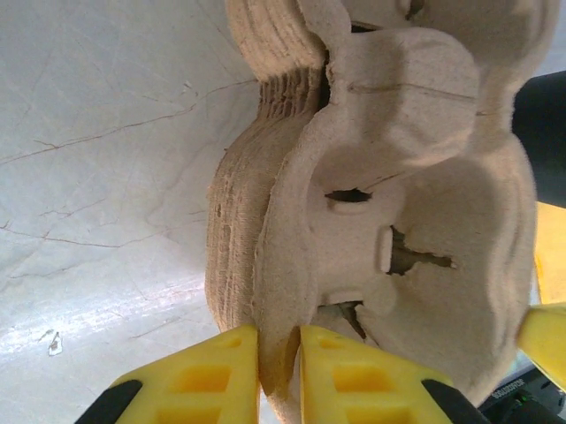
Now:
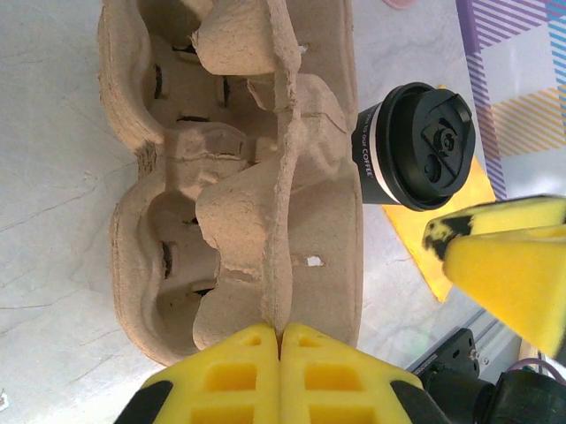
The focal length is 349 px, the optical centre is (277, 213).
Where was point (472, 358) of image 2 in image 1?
[561, 392]
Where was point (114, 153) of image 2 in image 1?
[225, 64]
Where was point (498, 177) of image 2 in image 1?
out of view
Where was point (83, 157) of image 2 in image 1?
[185, 62]
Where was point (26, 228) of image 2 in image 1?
[104, 145]
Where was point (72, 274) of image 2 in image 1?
[148, 214]
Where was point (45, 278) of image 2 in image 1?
[117, 214]
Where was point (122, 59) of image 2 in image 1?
out of view
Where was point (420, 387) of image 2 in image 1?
on the gripper
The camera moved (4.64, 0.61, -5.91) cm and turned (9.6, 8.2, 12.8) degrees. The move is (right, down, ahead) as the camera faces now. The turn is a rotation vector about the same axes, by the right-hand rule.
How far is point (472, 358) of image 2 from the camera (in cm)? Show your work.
Match in image 1: (561, 392)
Lens distortion: small
Corrected for the turn = (561, 392) rotated by (-9.6, -8.2, -12.8) degrees = (542, 384)
Parallax in x = 542 - 472 = 70 px
Pixels from centre = 542 - 277 = 265 px
Depth = (focal length × move right - pixels from centre × move ahead) / parallax = (349 × 4.64 - 265 × (-5.91)) / 70 = (1619.36 - (-1566.15)) / 70 = 3185.51 / 70 = 45.5 cm
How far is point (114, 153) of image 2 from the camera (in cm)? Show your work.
Match in image 1: (225, 64)
Lens distortion: small
Corrected for the turn = (225, 64) rotated by (-9.6, -8.2, -12.8) degrees = (152, 145)
Parallax in x = 152 - 114 = 38 px
Pixels from centre = 152 - 277 = -125 px
Depth = (focal length × move right - pixels from centre × move ahead) / parallax = (349 × 4.64 - (-125) × (-5.91)) / 38 = (1619.36 - 738.75) / 38 = 880.61 / 38 = 23.2 cm
